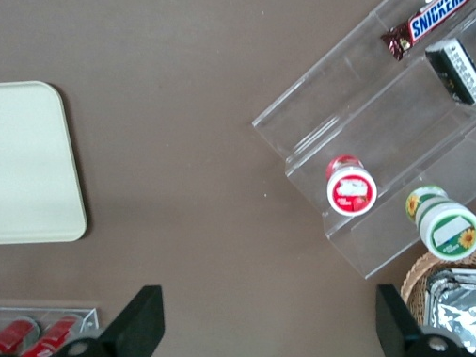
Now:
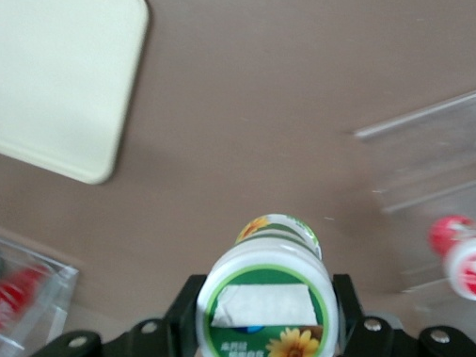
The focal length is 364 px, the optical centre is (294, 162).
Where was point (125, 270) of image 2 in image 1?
[133, 296]
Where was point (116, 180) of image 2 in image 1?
[94, 230]
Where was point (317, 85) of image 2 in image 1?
[208, 96]
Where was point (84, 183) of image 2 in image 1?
[72, 241]
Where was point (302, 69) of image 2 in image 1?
[192, 89]
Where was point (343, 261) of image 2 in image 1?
[291, 223]
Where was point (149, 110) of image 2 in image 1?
[94, 168]
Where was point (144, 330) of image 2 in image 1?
on the gripper
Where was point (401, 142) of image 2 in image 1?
[292, 114]
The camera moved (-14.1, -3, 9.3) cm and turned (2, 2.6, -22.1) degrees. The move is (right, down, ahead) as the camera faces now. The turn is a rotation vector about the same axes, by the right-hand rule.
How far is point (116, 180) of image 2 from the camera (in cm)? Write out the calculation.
In image 1: (94, 230)
Lens distortion: small
Corrected for the turn = (94, 230) rotated by (-2, -2.6, 22.1) degrees = (58, 159)
Shift in x = 58 - 116 = -58 px
Pixels from centre = 58 - 294 = -236 px
Depth = (focal length * move right - pixels from centre * move ahead) / shift = (364 * (-14.1) - (-236) * 9.3) / (-58) = (-5132.4 - (-2194.8)) / (-58) = -2937.6 / (-58) = 50.6 cm
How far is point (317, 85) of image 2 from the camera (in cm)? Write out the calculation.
In image 1: (208, 96)
Lens distortion: small
Corrected for the turn = (208, 96) rotated by (-2, -2.6, 22.1) degrees = (220, 77)
Shift in x = 220 - 317 = -97 px
Pixels from centre = 220 - 294 = -74 px
Depth = (focal length * move right - pixels from centre * move ahead) / shift = (364 * (-14.1) - (-74) * 9.3) / (-97) = (-5132.4 - (-688.2)) / (-97) = -4444.2 / (-97) = 45.8 cm
